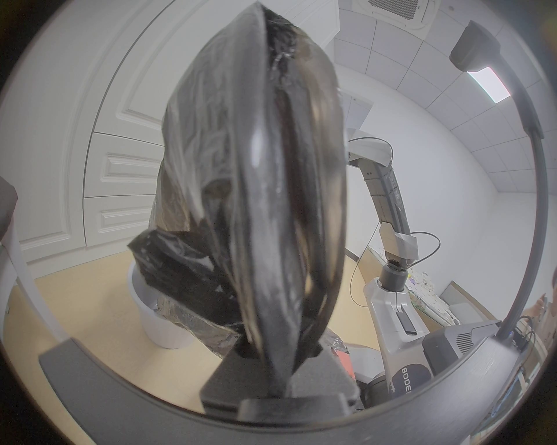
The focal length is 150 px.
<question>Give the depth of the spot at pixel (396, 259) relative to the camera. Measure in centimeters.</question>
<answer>33.9</answer>
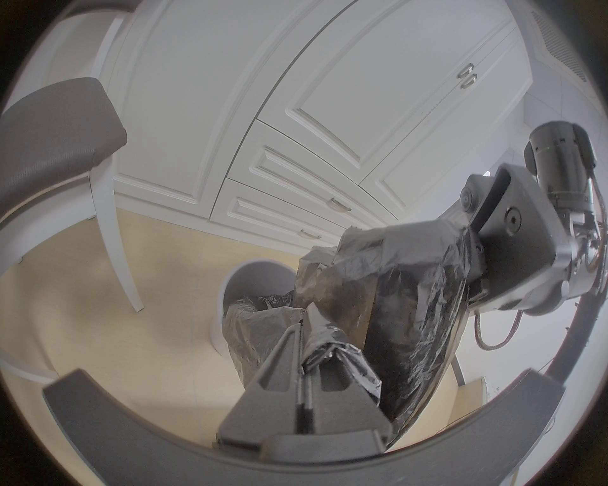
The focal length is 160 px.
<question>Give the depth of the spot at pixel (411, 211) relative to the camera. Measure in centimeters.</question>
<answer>74.4</answer>
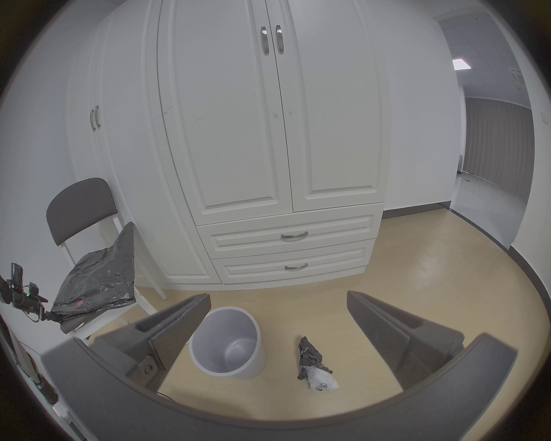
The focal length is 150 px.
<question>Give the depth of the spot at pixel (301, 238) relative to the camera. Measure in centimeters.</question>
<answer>60.9</answer>
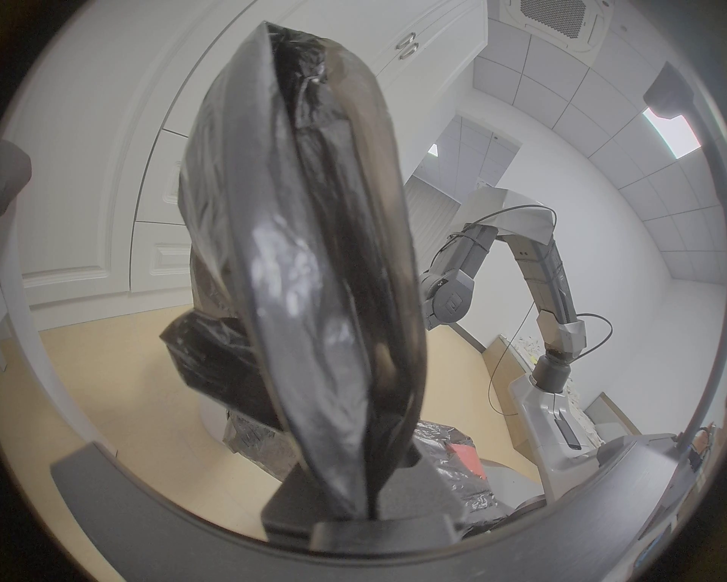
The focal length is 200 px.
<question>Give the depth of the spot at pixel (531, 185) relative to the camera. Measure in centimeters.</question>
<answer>130.4</answer>
